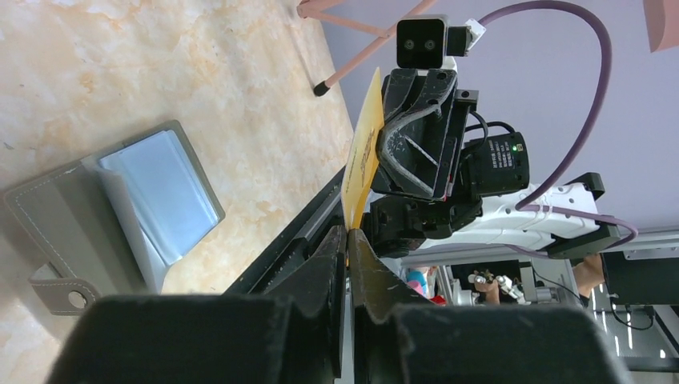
Of the pair the spot at (355, 154) and the card holder seen at (121, 208), the one farther out is the card holder seen at (121, 208).
Of the pair the spot at (174, 97) and the spot at (368, 98), the one farther out is the spot at (174, 97).
Of the pair the spot at (313, 99) and the spot at (419, 162), the one farther out is the spot at (313, 99).
Of the pair the spot at (153, 239) and the spot at (521, 178), the one farther out is the spot at (521, 178).
